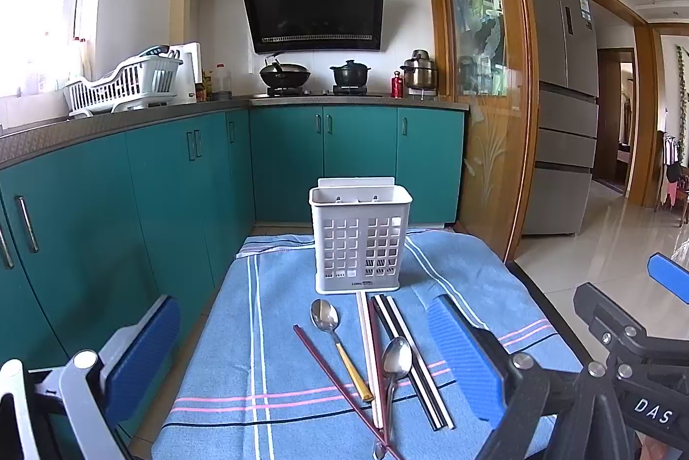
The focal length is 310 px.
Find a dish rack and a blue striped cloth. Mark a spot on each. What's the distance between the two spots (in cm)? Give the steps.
Dish rack: pixel (359, 216), depth: about 41.9 cm
Blue striped cloth: pixel (258, 428), depth: about 24.9 cm
Difference across the image: about 24.6 cm
Depth difference = 41.9 - 24.9 = 17.0 cm
Distance = sqrt(difference across the image^2 + depth difference^2) = sqrt(24.6^2 + 17.0^2) = 29.9 cm
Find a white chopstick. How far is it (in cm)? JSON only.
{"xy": [417, 357], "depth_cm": 33.0}
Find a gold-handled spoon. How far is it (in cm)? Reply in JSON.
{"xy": [323, 314], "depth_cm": 40.9}
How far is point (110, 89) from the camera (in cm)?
80.1
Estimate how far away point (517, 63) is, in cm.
95.7
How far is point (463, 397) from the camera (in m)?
0.26
